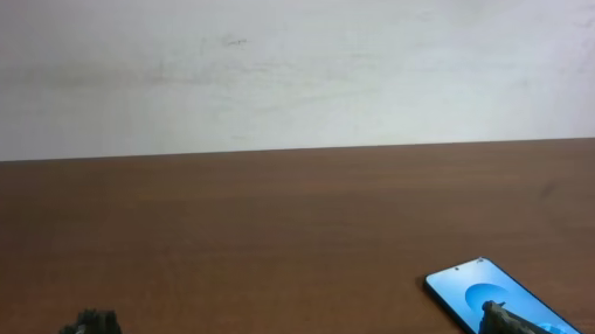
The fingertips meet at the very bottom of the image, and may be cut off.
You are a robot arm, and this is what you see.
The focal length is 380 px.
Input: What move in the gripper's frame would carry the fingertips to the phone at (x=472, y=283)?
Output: It's 151 mm right, 147 mm down and 198 mm forward in the gripper's frame.
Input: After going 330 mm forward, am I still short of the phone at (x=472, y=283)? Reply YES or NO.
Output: NO
